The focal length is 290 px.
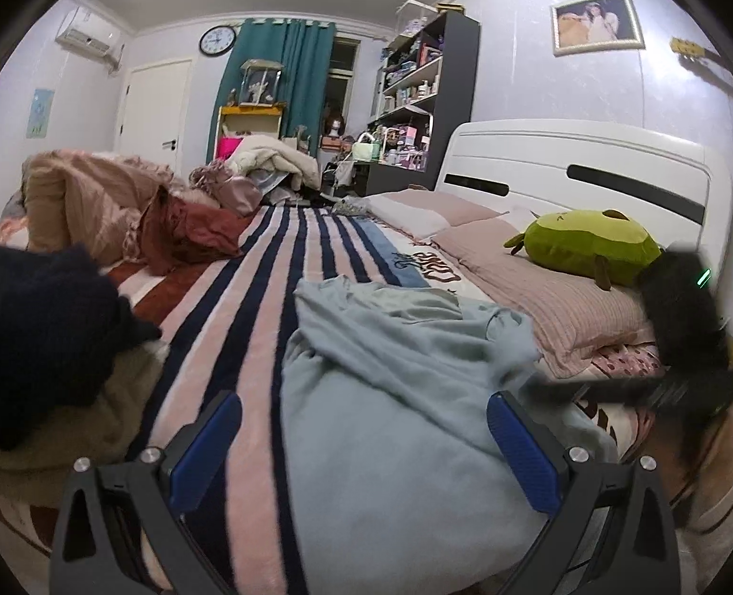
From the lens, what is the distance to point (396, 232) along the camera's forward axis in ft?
3.58

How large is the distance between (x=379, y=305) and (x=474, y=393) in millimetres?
233

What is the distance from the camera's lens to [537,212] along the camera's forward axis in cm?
90.9

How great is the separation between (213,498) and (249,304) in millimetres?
314

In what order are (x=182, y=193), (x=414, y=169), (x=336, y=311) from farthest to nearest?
1. (x=414, y=169)
2. (x=182, y=193)
3. (x=336, y=311)

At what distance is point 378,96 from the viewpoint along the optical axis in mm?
2420

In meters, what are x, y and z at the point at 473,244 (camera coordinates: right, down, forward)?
(0.295, -0.148, 0.755)

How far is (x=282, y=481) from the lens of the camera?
6.97 inches

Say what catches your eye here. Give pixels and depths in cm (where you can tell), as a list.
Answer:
- striped bed cover [271,291]: 48.5 cm
- light blue garment [390,396]: 27.1 cm
- black garment [39,329]
- green plush toy [585,246]: 48.8 cm
- white headboard [580,177]: 71.6 cm

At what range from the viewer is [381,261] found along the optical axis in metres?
0.73

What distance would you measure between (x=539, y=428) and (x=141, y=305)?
1.618 ft

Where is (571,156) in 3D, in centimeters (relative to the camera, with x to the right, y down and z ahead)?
(71.6, -50.4, 74.4)

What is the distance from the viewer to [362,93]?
2625 mm

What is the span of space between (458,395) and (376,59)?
3.53 metres

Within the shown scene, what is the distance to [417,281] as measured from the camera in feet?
2.08

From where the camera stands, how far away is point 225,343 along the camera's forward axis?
0.32 metres

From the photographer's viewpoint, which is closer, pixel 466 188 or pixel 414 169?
pixel 466 188

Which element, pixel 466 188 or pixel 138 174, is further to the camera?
pixel 466 188
